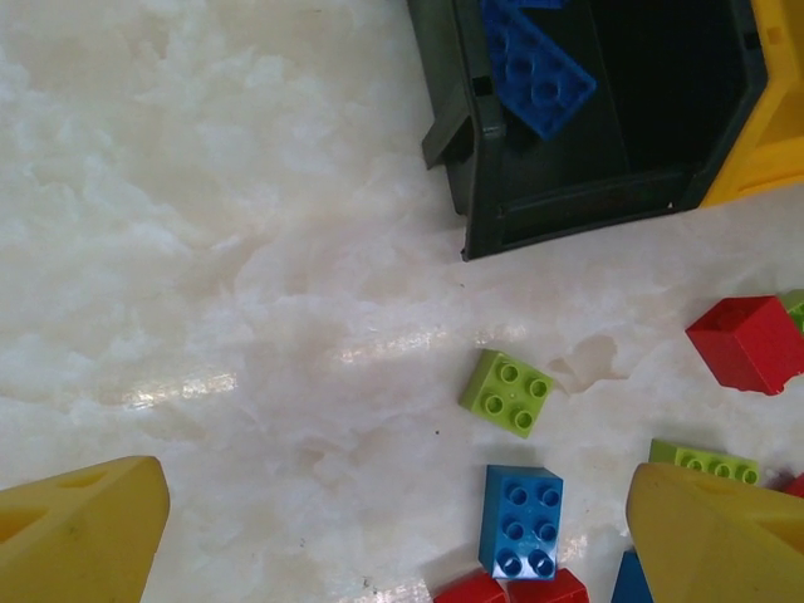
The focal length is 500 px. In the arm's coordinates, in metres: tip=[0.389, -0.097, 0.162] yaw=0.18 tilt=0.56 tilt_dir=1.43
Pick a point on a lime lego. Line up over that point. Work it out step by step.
Lime lego: pixel (505, 391)
Going straight down, the gripper lands at: (337, 400)
Offset right in the image ~ 0.076 m
Offset up in the image ~ 0.005 m
Image right, in the arm's axes = (cos(yaw), sin(yaw)) = (cos(0.18), sin(0.18)) = (0.984, 0.179)
Image up, in the arm's axes = (-sin(yaw), cos(yaw)) = (-0.179, 0.984)
Move = offset right * image right + offset up * image up = 0.076 * (0.984, 0.179) + 0.005 * (-0.179, 0.984) = (0.074, 0.019) m
New position = tip + move = (0.389, -0.097) + (0.074, 0.019) = (0.463, -0.078) m
Distance to move = sqrt(0.074**2 + 0.019**2) = 0.076 m
Already lined up (within 0.02 m)? 0.076 >= 0.02, so no
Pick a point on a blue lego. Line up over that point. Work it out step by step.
Blue lego: pixel (520, 521)
Going straight down, the gripper lands at: (337, 400)
Offset right in the image ~ 0.084 m
Offset up in the image ~ -0.056 m
Image right, in the arm's axes = (cos(yaw), sin(yaw)) = (cos(0.18), sin(0.18)) = (0.984, 0.179)
Image up, in the arm's axes = (-sin(yaw), cos(yaw)) = (-0.179, 0.984)
Move = offset right * image right + offset up * image up = 0.084 * (0.984, 0.179) + (-0.056) * (-0.179, 0.984) = (0.093, -0.040) m
New position = tip + move = (0.389, -0.097) + (0.093, -0.040) = (0.482, -0.137) m
Distance to move = sqrt(0.093**2 + (-0.040)**2) = 0.101 m
Already lined up (within 0.02 m)? 0.101 >= 0.02, so no
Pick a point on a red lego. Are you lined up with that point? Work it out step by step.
Red lego: pixel (750, 342)
Going straight down, the gripper lands at: (337, 400)
Offset right in the image ~ 0.198 m
Offset up in the image ~ 0.028 m
Image right, in the arm's axes = (cos(yaw), sin(yaw)) = (cos(0.18), sin(0.18)) = (0.984, 0.179)
Image up, in the arm's axes = (-sin(yaw), cos(yaw)) = (-0.179, 0.984)
Move = offset right * image right + offset up * image up = 0.198 * (0.984, 0.179) + 0.028 * (-0.179, 0.984) = (0.190, 0.063) m
New position = tip + move = (0.389, -0.097) + (0.190, 0.063) = (0.579, -0.034) m
Distance to move = sqrt(0.190**2 + 0.063**2) = 0.200 m
Lined up (within 0.02 m)? 0.200 >= 0.02, so no
